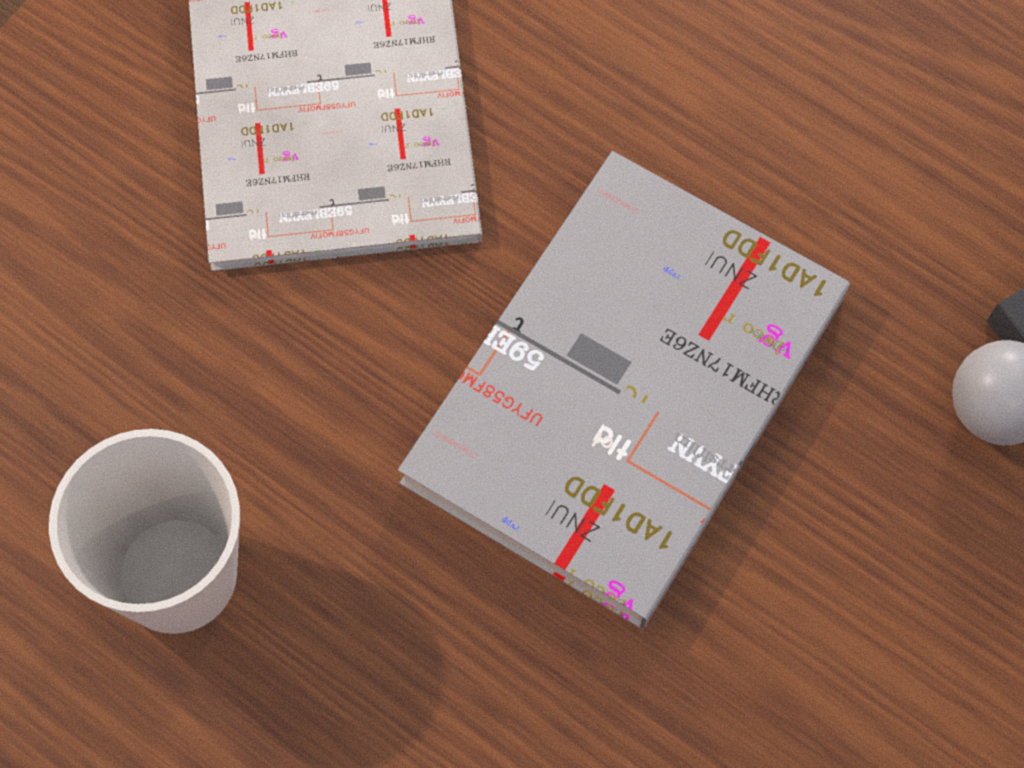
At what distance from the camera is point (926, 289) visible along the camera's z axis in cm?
90.7

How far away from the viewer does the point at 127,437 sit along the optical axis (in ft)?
2.578

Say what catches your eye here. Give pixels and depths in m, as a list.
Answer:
- cup (149,529): 0.857 m
- book (624,387): 0.866 m

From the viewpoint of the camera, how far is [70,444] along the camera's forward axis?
87.5 cm

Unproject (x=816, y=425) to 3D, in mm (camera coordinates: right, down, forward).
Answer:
(138, 19, 882)

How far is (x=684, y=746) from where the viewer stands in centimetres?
83.1

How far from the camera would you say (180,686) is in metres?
0.837

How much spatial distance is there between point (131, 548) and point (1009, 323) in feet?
1.331

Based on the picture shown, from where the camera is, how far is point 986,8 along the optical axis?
3.150 ft

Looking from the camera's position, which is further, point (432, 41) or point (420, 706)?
point (432, 41)

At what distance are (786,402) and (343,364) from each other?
0.666 ft

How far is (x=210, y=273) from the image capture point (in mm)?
905

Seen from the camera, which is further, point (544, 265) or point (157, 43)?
point (157, 43)

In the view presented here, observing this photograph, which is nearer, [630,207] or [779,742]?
[779,742]

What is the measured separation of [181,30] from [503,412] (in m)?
0.259

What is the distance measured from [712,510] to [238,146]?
0.282 metres

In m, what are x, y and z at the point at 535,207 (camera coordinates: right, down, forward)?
(0.011, -0.083, 0.919)

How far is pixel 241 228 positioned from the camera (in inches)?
35.52
